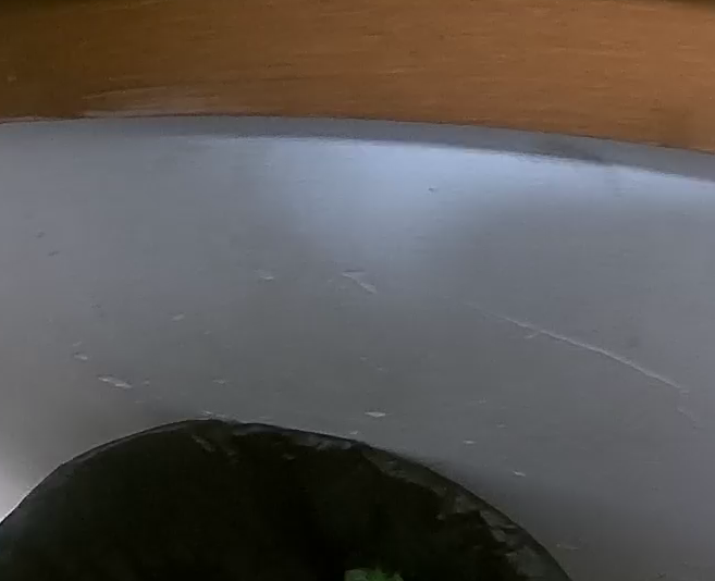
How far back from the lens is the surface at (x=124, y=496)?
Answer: Around 31.1 centimetres.
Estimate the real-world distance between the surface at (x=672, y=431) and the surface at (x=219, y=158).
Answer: ~15.3 centimetres
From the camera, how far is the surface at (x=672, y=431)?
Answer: The camera is 23.1 centimetres from the surface at (x=672, y=431).
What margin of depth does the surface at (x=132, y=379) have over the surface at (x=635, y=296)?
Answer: Looks like 10.7 centimetres.
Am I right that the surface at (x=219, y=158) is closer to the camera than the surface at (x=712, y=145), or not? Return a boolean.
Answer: false
